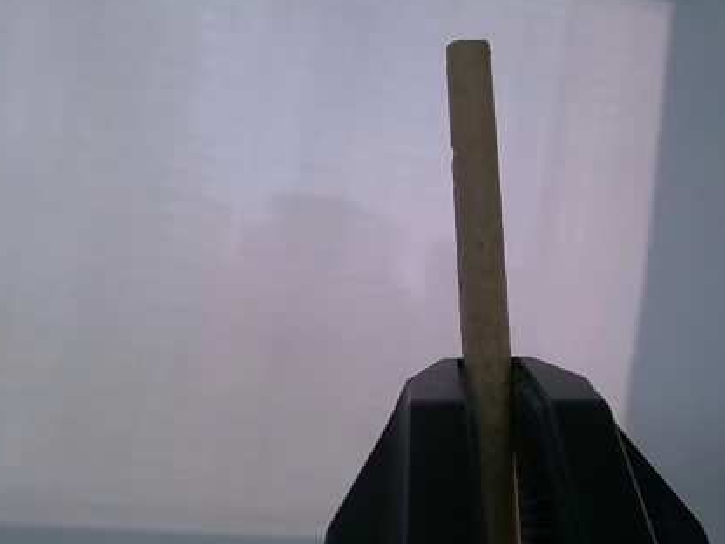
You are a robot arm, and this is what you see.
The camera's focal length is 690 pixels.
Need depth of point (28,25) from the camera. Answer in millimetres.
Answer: 592 mm.
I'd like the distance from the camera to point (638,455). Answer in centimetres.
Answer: 7.2 cm.
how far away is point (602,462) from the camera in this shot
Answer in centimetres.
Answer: 6.7 cm.
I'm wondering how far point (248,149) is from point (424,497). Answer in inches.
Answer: 22.6 in.
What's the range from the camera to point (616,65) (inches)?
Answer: 26.5 in.
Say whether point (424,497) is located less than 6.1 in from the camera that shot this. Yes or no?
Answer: Yes.
